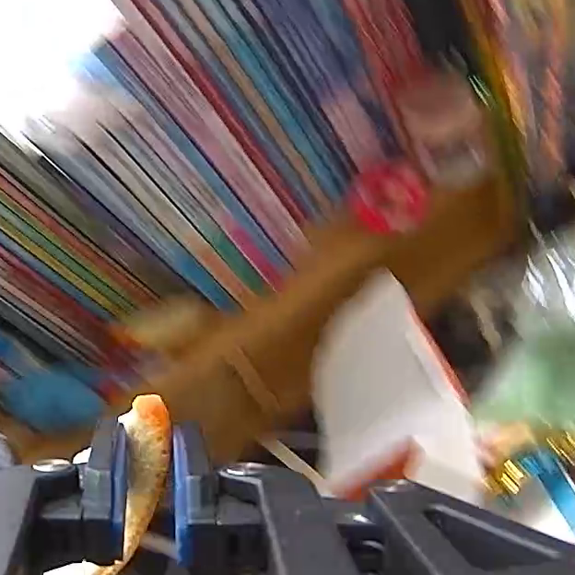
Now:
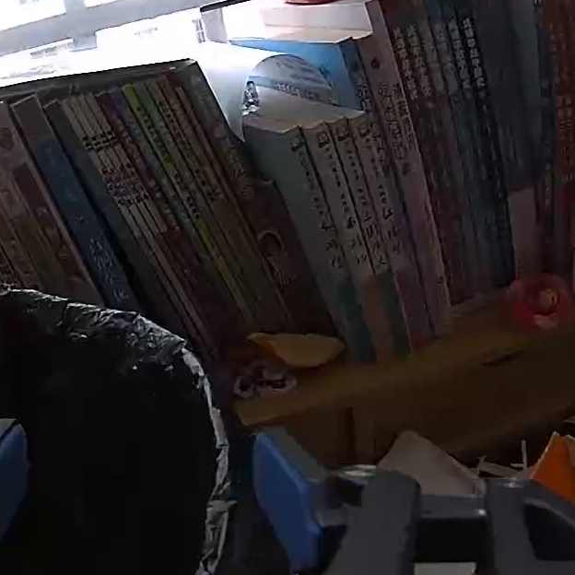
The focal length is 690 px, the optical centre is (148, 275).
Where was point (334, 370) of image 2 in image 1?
[207, 334]
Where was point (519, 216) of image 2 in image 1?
[343, 120]
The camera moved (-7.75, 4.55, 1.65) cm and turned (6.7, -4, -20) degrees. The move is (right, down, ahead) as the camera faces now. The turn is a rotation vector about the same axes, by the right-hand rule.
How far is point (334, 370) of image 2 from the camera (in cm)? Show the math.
Same point in image 1: (207, 334)
Lens distortion: too large to triangulate
Estimated depth ≈ 44.1 cm
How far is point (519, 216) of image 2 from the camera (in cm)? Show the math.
Same point in image 1: (343, 120)
Lens distortion: too large to triangulate
Estimated depth ≈ 44.4 cm
